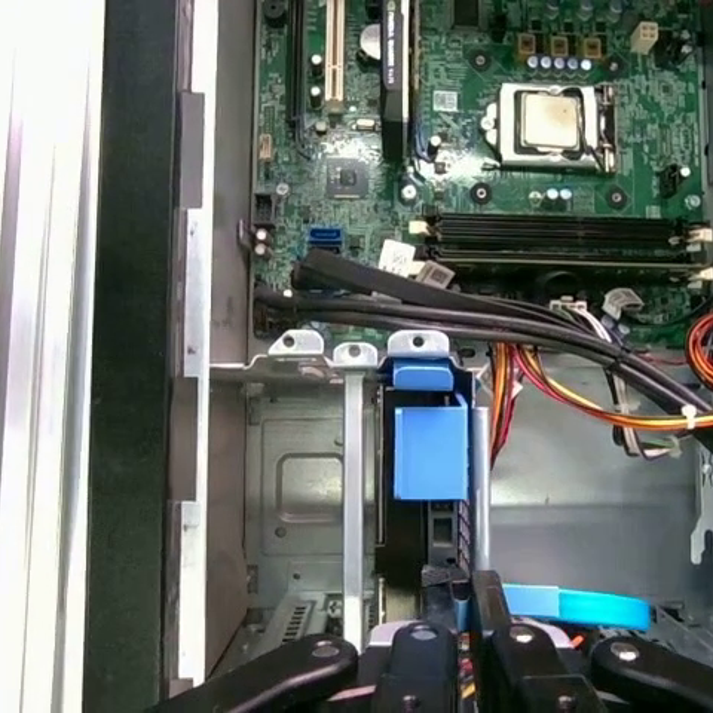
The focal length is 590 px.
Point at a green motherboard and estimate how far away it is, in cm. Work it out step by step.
Location: (324, 174)
Edge pixels: (256, 144), (701, 144)
Span in pixels = 701 - 256 = 445 px
Actual span ≈ 24.4 cm
Distance = focal length · actual span / span in pixels = 590 · 24.4 / 445 = 32.4 cm
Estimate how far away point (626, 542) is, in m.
0.325
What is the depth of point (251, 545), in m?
0.306
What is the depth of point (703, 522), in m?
0.270
